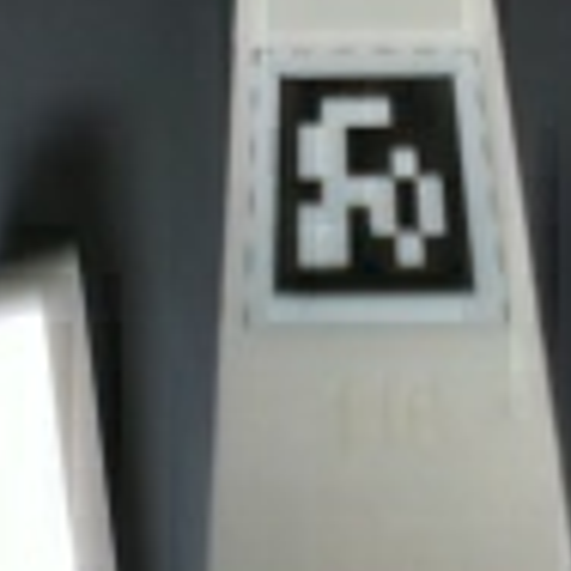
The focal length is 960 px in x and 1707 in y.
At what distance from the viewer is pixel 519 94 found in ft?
0.690

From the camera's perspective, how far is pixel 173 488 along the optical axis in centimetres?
22.2

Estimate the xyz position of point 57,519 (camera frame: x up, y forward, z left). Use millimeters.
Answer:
(-26, 192, 45)

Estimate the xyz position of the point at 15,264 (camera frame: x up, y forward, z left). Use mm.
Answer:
(3, 216, 60)

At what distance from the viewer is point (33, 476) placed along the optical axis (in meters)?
0.191

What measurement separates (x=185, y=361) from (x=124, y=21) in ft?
0.146

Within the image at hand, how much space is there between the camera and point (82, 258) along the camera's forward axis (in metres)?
0.216

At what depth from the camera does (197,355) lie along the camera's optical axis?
218mm

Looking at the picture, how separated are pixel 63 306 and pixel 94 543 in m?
0.030

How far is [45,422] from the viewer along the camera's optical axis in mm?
189

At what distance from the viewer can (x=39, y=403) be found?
7.43 inches

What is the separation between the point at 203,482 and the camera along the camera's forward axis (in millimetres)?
221

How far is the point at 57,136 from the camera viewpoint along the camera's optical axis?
8.38 inches

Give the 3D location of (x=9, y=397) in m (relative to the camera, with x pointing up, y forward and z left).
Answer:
(-0.012, 0.189, 0.053)
